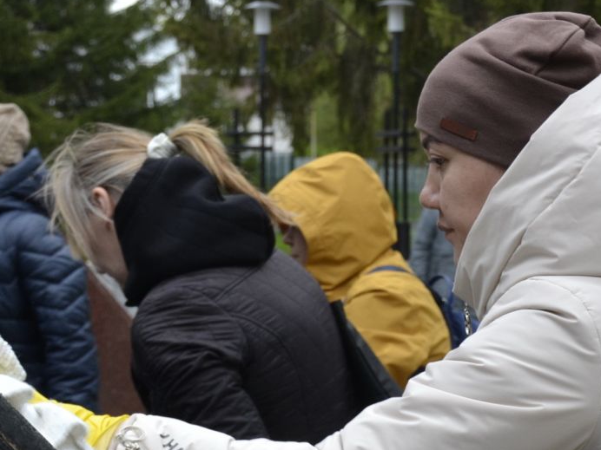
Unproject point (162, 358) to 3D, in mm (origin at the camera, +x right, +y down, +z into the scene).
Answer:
(-231, 226, 2779)

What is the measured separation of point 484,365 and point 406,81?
19561 millimetres

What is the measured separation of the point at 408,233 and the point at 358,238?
14.3 meters

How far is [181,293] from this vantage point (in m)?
2.84

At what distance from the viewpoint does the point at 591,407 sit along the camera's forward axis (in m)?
1.76

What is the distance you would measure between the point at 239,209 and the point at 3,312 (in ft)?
6.76

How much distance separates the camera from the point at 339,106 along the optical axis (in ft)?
73.0

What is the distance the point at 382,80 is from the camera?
22025 millimetres

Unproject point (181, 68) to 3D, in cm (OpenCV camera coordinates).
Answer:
(-202, -267, 2844)

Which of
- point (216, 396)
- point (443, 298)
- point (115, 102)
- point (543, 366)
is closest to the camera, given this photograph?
point (543, 366)

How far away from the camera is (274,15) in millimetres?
22165

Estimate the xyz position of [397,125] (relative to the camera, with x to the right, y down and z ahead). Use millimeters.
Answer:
(1113, -1145, 18758)

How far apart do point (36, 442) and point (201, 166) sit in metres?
1.32

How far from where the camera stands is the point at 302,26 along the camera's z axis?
2217 cm

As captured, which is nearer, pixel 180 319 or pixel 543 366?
pixel 543 366

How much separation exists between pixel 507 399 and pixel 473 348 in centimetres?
7

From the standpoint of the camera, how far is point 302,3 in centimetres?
2212

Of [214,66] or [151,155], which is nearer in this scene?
[151,155]

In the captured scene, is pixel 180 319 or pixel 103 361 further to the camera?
pixel 103 361

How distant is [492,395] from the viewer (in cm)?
176

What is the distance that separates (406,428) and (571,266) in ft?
0.86

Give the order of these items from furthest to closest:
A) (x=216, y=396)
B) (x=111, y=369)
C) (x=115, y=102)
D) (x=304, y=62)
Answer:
1. (x=115, y=102)
2. (x=304, y=62)
3. (x=111, y=369)
4. (x=216, y=396)

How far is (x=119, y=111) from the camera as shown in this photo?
28.1 metres
